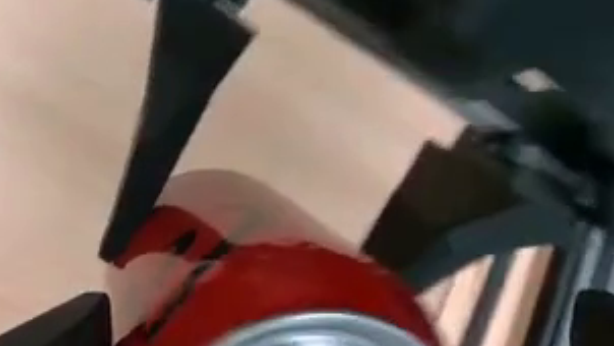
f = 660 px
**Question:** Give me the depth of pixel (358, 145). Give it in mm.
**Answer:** Its depth is about 291 mm.

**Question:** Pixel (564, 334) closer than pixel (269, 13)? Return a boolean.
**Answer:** false

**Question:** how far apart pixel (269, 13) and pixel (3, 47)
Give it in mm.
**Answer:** Looks like 105 mm.

